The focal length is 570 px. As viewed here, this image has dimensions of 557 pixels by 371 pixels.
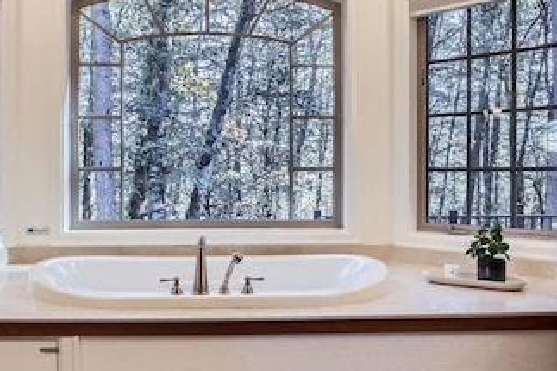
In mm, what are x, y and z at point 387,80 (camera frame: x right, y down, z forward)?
(619, -609, 3353)

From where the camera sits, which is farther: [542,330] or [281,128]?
[281,128]

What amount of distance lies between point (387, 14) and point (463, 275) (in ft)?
5.03

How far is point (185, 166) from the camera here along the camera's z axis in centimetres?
338

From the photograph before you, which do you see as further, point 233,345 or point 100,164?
point 100,164

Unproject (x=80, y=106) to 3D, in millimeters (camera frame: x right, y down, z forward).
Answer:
(-1180, -471, 3273)

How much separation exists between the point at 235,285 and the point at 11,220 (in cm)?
130

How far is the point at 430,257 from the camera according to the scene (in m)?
3.25

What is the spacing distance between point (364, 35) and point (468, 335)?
1.80 m

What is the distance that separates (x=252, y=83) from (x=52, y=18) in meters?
1.21

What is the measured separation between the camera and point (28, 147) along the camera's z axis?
10.1 feet

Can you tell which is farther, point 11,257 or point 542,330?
point 11,257

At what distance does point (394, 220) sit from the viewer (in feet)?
11.1

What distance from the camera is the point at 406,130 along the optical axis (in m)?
3.33

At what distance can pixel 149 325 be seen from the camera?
213cm

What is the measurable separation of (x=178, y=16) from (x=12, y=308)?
1.96 meters

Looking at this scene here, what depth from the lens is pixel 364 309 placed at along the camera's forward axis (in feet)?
7.62

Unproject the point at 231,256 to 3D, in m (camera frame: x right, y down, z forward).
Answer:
(-0.26, 0.38, 3.05)

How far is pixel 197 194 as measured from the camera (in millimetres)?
3397

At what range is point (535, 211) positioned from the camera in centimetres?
309

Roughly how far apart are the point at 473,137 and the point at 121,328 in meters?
2.16
